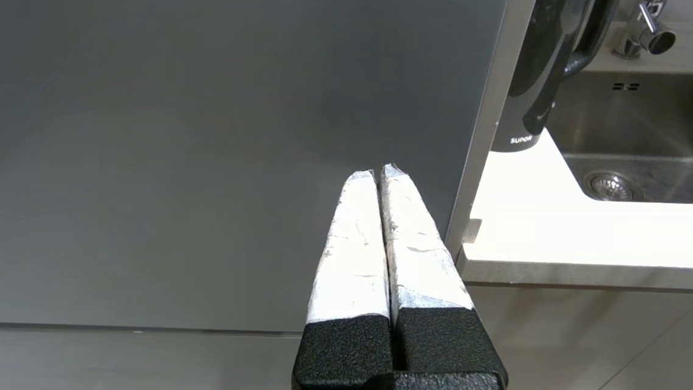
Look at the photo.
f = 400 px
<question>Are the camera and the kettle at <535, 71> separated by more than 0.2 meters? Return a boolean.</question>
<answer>True</answer>
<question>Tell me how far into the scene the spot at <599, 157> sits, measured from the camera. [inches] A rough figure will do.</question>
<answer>35 inches.</answer>
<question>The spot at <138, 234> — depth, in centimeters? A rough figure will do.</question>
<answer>33 centimeters.</answer>
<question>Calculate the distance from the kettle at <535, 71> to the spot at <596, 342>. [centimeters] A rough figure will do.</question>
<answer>39 centimeters.</answer>
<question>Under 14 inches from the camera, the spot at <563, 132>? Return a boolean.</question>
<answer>False</answer>
